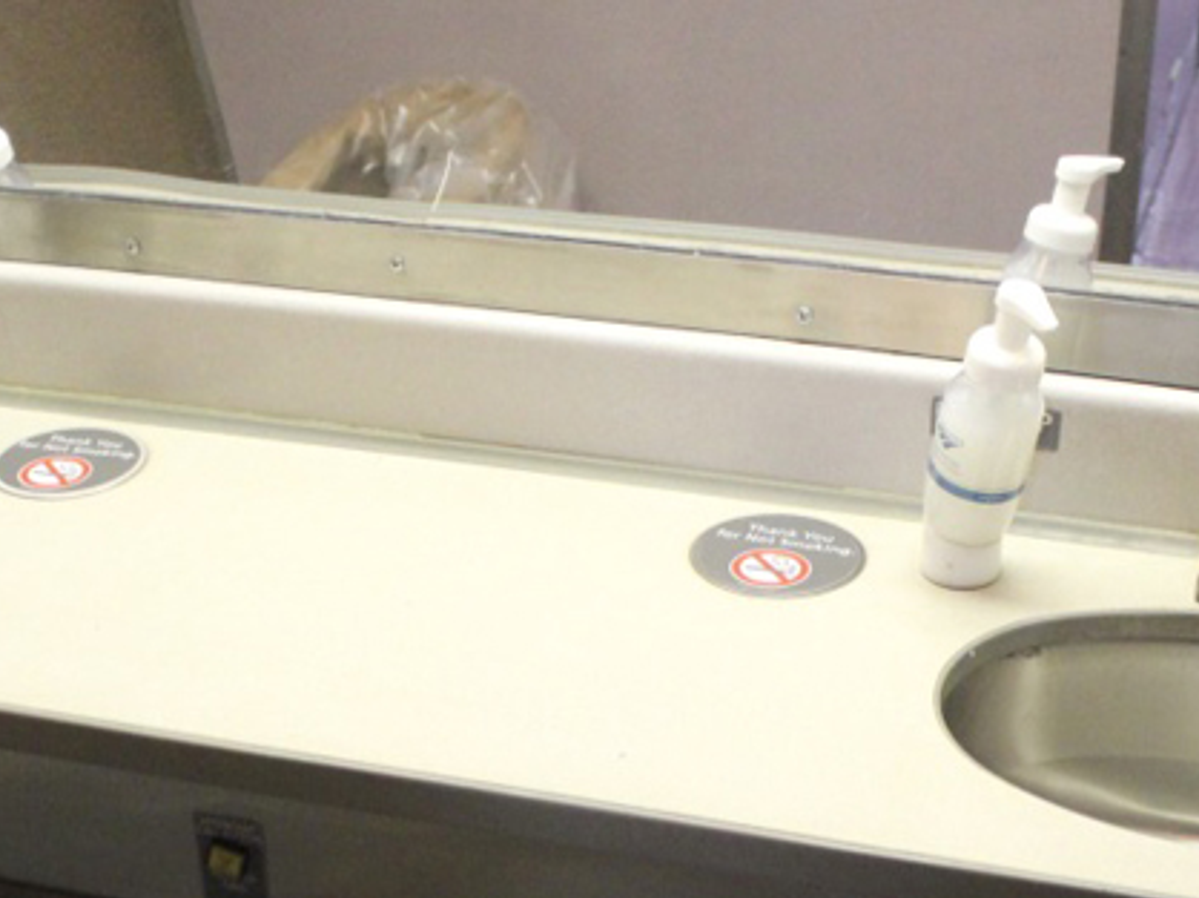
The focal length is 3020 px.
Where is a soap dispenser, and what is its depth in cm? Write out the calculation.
Location: (985, 440)
Opposite edges: (948, 583), (1025, 279)
Size in the image = sqrt((1025 - 948)^2 + (583 - 279)^2) = 314 px
Actual size: about 19.0 cm
Depth = focal length * actual size / size in the image = 3020 * 19.0 / 314 = 182.7 cm
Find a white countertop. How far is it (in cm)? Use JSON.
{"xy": [471, 646], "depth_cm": 182.4}
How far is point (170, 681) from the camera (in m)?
1.784
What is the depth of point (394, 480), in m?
2.022
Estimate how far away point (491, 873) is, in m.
1.762
